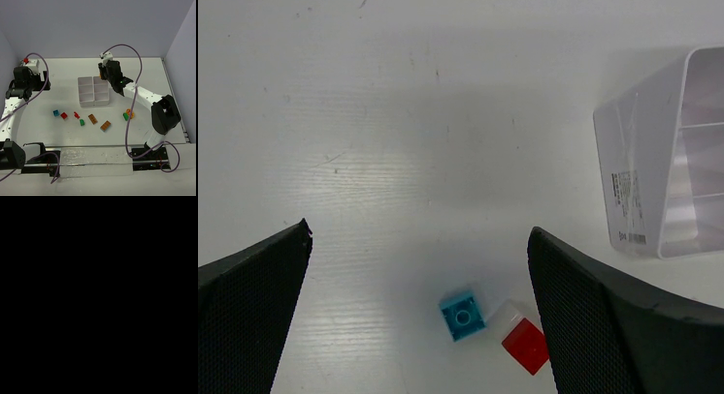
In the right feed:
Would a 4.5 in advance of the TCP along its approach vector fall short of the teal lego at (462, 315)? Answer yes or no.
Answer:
no
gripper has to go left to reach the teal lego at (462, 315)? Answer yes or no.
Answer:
no
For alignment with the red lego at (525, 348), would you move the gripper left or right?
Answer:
The answer is right.
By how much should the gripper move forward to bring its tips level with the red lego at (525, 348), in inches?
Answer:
Roughly 0.7 in ahead of the tips.
